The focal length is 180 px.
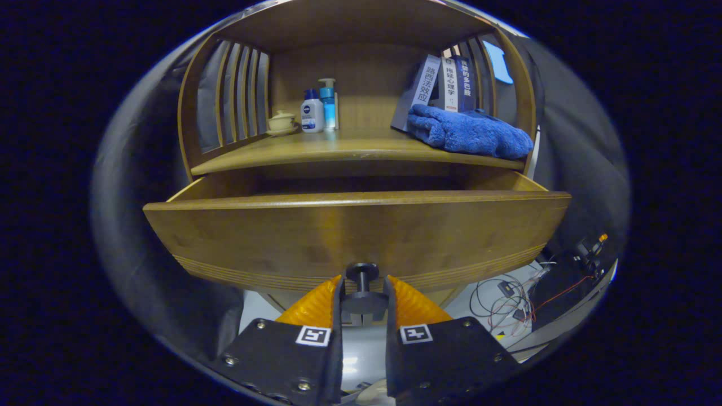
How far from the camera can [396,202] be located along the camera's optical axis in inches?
4.57

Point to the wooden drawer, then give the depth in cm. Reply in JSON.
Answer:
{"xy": [355, 231], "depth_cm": 12.6}

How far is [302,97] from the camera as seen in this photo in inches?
16.45

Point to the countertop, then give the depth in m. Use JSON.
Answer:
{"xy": [338, 148], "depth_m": 0.208}

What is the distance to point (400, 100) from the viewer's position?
1.358 ft

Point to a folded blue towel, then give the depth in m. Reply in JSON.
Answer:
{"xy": [471, 134], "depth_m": 0.176}

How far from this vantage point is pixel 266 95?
376mm

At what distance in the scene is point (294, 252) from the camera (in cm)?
13.4

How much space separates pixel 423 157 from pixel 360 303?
18.3 centimetres

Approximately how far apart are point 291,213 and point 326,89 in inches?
16.64

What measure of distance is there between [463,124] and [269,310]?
103.4 centimetres

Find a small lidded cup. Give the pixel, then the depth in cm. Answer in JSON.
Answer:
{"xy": [281, 122], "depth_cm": 37.8}

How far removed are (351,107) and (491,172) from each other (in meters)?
0.412

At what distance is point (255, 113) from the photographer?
349mm

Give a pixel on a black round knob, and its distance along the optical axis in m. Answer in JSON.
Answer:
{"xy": [362, 273], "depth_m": 0.138}

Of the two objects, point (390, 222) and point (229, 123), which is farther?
point (229, 123)

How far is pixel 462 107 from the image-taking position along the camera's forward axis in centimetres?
29.9

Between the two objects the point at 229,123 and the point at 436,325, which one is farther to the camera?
the point at 229,123

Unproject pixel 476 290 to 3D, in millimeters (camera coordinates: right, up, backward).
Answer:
(663, -553, -863)

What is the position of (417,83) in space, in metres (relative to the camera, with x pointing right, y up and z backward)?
(0.109, 0.309, -0.291)

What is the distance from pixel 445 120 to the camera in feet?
0.593

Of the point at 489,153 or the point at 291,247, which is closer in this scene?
the point at 291,247
